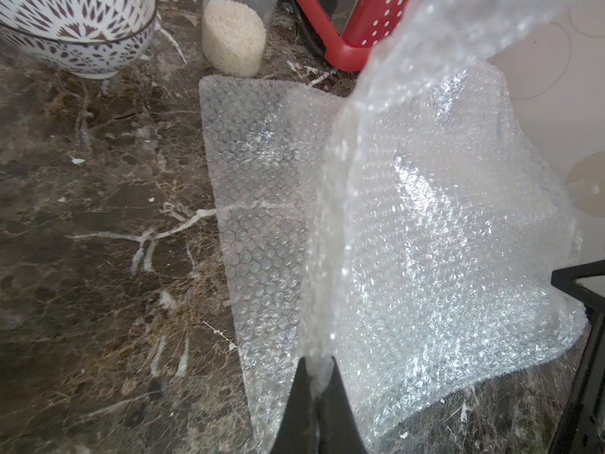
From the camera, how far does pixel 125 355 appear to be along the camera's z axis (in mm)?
178

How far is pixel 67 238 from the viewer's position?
0.612 ft

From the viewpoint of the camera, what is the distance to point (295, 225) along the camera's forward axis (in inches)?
9.75

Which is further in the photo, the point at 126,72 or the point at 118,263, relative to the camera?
the point at 126,72

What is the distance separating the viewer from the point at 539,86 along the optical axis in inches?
15.73

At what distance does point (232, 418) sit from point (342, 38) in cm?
38.6

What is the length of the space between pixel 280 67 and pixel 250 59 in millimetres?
55

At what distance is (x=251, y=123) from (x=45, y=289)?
0.19 m

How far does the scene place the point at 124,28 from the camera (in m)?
0.23

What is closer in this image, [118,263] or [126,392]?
[126,392]

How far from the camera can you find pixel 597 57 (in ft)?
1.12

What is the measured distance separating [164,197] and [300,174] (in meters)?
0.12

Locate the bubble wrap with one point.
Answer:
(447, 235)

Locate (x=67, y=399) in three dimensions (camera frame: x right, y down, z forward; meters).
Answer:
(-0.142, 0.098, 0.161)

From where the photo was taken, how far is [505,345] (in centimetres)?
28.2

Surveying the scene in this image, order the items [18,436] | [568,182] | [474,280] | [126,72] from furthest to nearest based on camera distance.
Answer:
[568,182] → [474,280] → [126,72] → [18,436]

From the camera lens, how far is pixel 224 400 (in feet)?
0.62

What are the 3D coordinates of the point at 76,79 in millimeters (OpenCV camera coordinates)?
(-188, -116, 223)
